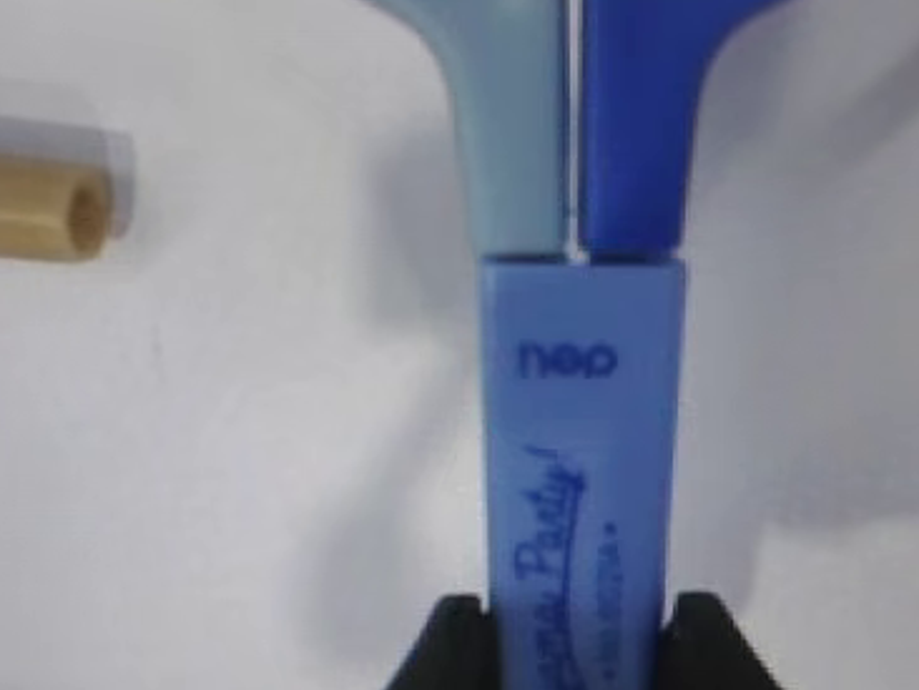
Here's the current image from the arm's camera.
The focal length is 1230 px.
[INFO] alignment offset from the gripper axis to the blue scissors at pixel [578, 319]: 0 cm to the right and 4 cm up
